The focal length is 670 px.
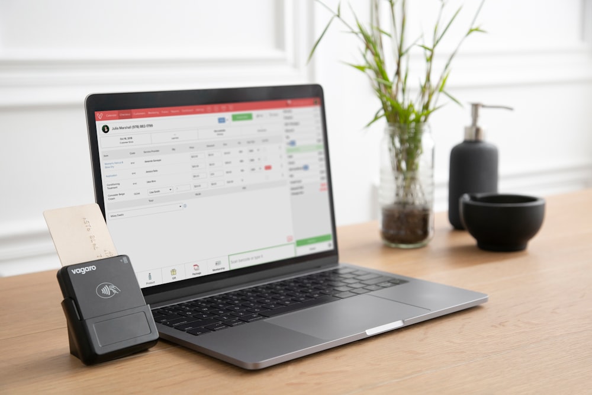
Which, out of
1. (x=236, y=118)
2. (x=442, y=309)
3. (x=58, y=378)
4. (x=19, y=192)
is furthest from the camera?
(x=19, y=192)

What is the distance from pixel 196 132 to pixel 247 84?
1.20 metres

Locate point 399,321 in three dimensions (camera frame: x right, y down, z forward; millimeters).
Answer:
(124, 148, 792)

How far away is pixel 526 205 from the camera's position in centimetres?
115

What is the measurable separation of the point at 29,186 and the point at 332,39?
1.09m

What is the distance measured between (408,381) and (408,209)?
1.93ft

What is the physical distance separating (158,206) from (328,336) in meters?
0.31

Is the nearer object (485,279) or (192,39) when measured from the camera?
(485,279)

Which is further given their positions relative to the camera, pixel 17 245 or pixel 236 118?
pixel 17 245

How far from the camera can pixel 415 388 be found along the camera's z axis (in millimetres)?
641

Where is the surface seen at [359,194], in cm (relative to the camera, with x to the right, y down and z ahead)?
(23, -1, 245)

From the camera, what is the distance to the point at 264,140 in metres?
1.03

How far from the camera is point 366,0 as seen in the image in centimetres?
230

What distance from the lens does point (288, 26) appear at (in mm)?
2186

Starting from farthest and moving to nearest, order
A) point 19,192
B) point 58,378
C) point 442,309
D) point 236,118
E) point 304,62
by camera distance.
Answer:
point 304,62
point 19,192
point 236,118
point 442,309
point 58,378

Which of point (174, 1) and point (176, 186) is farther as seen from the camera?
point (174, 1)

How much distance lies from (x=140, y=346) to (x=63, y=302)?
9 cm

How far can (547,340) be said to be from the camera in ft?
2.49

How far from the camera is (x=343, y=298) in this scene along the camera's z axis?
886 mm

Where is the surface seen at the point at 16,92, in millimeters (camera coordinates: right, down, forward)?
(-745, -281, 1773)

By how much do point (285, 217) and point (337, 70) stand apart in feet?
4.43

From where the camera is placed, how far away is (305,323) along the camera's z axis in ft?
2.58

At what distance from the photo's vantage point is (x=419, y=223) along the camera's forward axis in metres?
1.22
